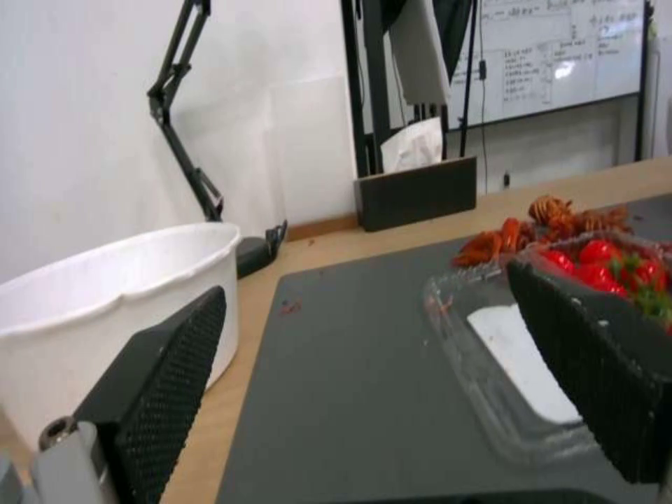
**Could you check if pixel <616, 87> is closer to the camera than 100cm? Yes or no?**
no

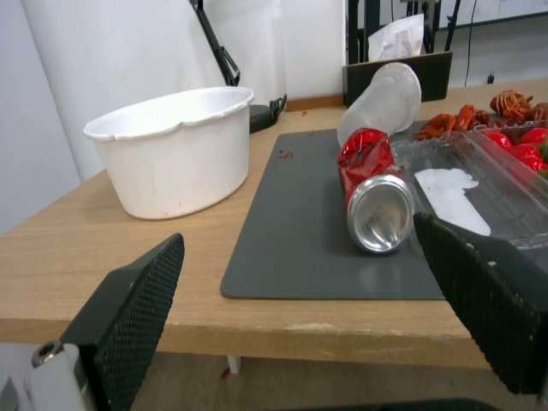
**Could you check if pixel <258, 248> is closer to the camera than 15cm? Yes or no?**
no

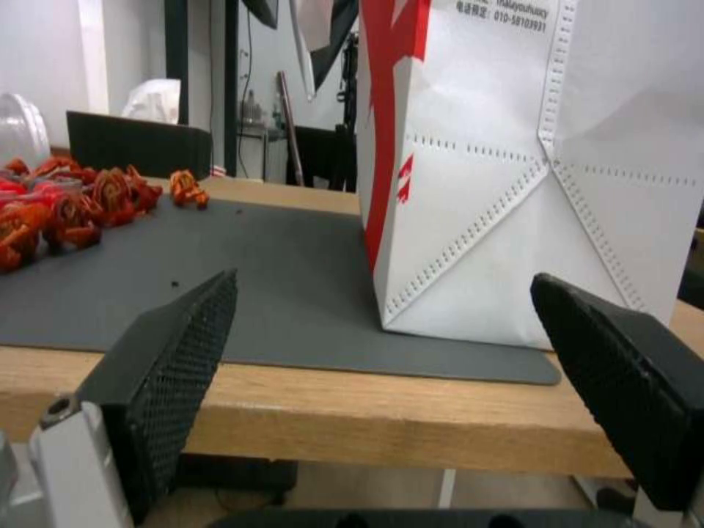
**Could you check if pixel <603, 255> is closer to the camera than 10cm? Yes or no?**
no

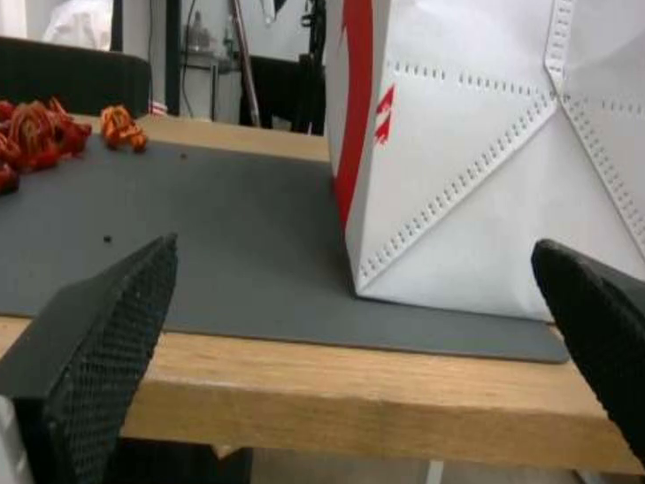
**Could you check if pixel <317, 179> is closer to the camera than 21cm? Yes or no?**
no

